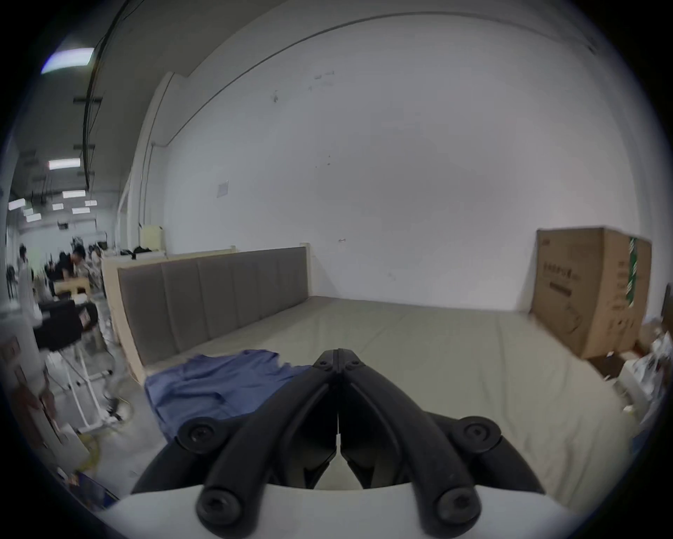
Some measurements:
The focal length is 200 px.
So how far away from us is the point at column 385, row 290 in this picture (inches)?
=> 48.2 inches
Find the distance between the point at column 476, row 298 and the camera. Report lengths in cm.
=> 97.8 centimeters
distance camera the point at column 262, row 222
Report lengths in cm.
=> 160.4 centimeters
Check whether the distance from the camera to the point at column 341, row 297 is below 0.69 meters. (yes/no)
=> No
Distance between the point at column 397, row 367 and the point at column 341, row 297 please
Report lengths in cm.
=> 83.7 centimeters
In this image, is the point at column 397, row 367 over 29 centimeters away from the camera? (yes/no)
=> Yes
